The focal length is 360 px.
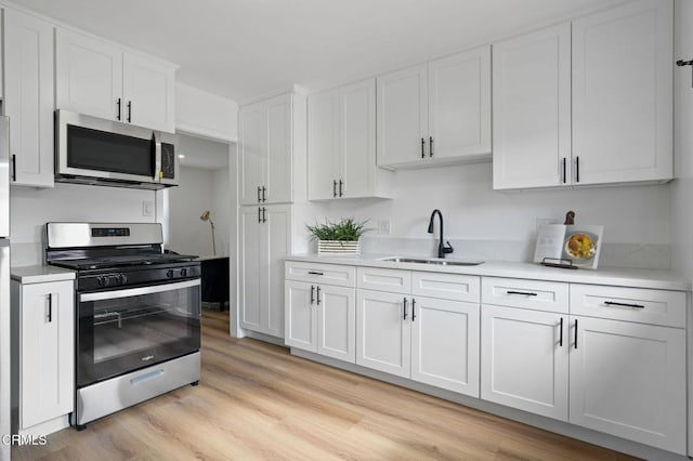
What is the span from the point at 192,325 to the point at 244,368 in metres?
0.61

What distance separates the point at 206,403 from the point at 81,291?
102 cm

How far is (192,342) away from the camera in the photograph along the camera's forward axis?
8.46 ft

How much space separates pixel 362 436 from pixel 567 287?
1368 millimetres

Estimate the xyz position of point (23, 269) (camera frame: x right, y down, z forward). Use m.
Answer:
(-1.91, 0.23, 2.13)

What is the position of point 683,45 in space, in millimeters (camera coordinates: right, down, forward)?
(1606, -879, 1721)

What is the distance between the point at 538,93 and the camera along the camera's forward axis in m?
2.24

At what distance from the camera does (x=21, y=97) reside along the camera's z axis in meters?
2.11

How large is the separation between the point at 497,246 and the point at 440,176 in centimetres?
72

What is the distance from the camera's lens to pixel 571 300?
1.90 meters

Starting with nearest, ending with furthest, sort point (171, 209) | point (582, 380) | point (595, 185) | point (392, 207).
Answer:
point (582, 380) → point (595, 185) → point (392, 207) → point (171, 209)

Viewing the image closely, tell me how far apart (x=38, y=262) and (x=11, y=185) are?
0.52m

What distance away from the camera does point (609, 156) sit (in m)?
2.04

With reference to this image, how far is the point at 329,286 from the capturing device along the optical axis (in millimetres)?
2896

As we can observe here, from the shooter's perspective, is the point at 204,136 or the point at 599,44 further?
the point at 204,136

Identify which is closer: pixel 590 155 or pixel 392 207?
pixel 590 155

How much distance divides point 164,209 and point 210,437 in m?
1.93

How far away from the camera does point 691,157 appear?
1.63 m

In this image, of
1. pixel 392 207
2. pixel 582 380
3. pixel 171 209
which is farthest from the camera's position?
pixel 171 209

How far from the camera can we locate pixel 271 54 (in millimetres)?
2693

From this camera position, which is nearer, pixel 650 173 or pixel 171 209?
pixel 650 173

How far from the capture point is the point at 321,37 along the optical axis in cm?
245

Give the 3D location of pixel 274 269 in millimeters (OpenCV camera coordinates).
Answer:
(-677, 372, 3398)
